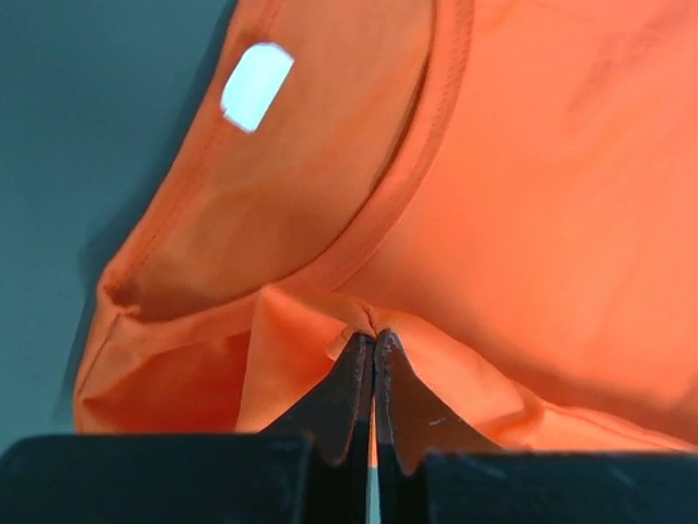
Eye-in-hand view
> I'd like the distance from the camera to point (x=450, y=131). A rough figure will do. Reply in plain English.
Somewhere near 21 centimeters.
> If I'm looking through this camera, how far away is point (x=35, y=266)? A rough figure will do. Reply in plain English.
17 centimeters, roughly.
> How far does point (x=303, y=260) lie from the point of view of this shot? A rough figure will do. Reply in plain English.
21 centimeters, roughly.
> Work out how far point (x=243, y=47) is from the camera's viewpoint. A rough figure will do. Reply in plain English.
Looks like 16 centimeters.
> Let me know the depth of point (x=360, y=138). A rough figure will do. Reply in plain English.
It's about 19 centimeters away.
